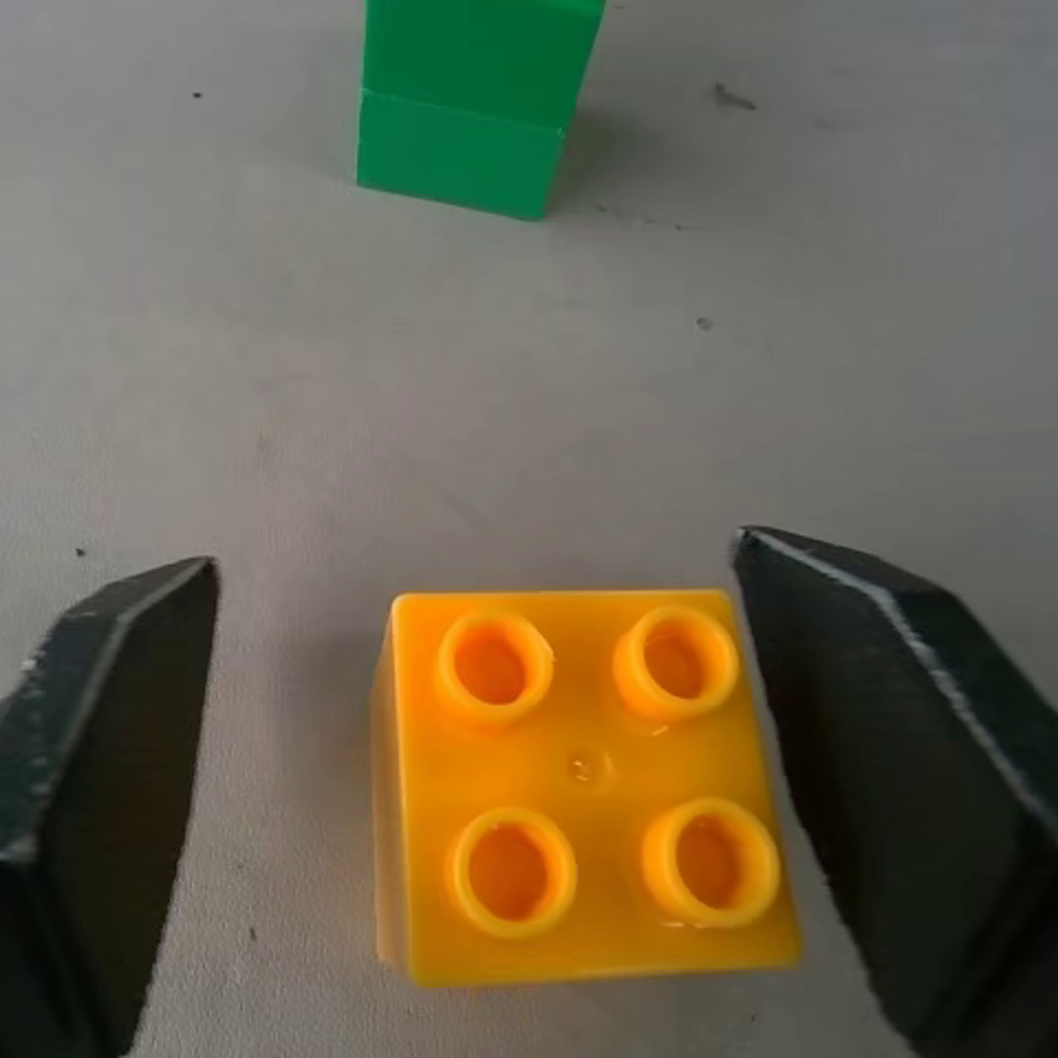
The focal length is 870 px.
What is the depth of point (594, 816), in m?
0.079
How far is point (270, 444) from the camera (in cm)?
11.9
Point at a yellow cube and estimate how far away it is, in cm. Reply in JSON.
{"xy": [578, 821], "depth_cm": 7.8}
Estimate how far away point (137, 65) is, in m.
0.144
